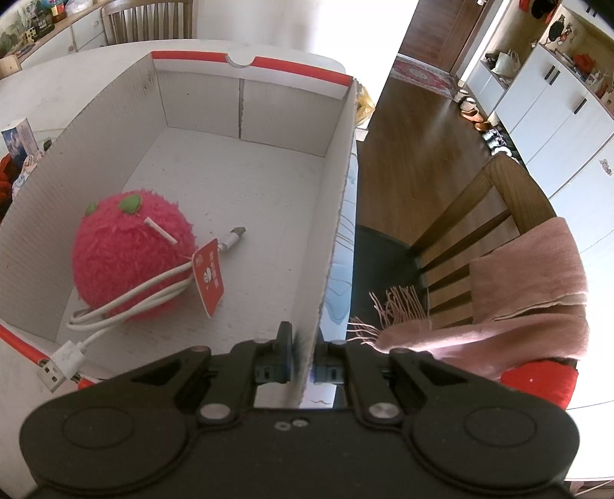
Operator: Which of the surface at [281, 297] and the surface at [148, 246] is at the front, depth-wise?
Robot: surface at [148, 246]
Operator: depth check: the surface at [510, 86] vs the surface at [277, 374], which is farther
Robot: surface at [510, 86]
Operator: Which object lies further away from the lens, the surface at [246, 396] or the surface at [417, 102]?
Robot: surface at [417, 102]
